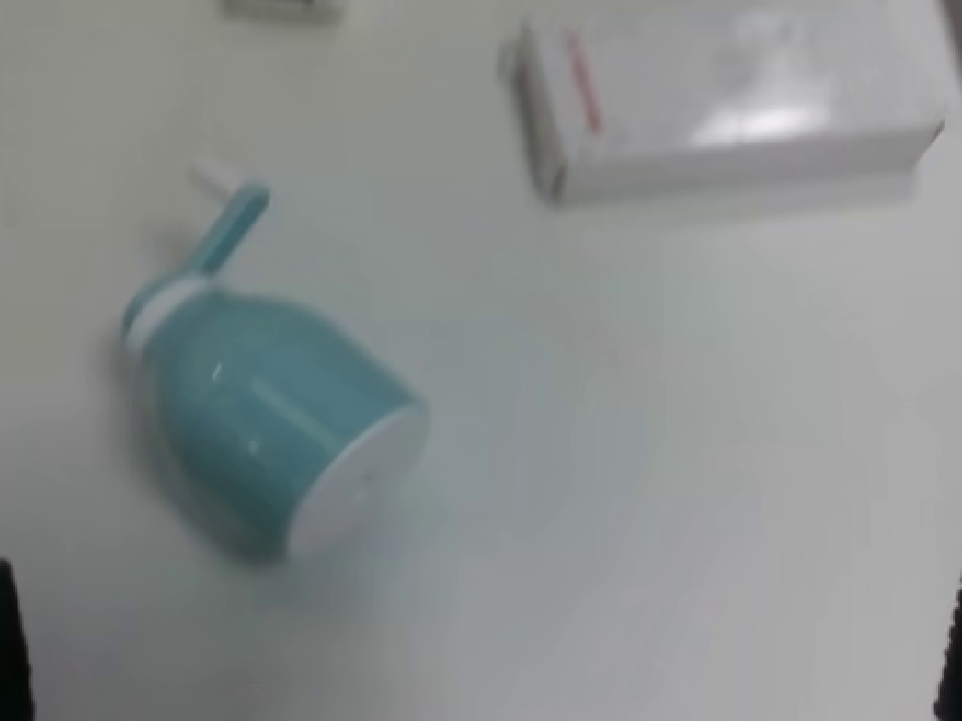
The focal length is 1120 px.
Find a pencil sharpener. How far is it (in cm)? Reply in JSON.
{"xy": [262, 411], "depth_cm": 29.7}
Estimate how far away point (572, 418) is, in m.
0.401
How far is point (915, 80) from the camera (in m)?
0.451
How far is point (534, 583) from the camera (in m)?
0.370
